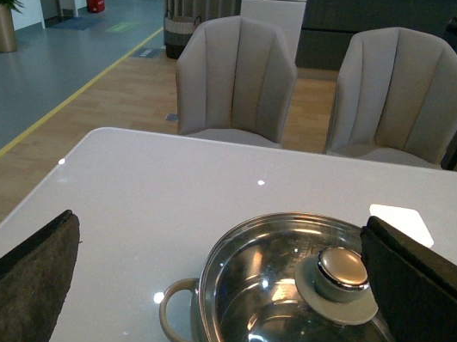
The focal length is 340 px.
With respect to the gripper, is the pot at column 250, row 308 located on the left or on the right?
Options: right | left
right
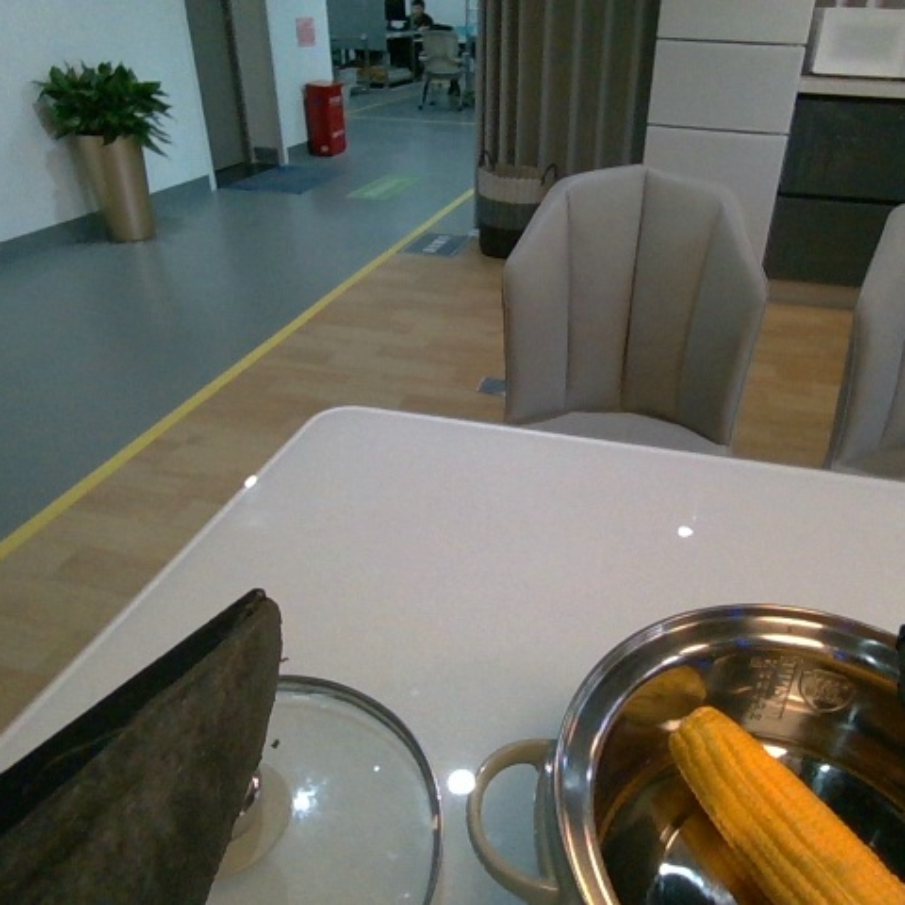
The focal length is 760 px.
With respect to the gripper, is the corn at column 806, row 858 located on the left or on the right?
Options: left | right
right
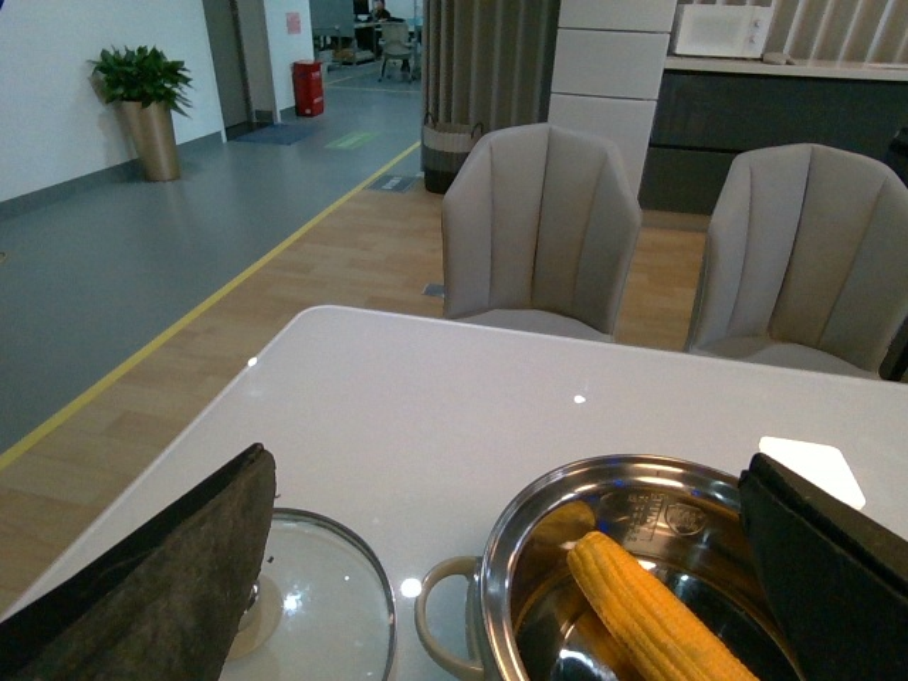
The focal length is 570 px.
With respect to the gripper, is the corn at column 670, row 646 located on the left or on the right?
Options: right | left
right
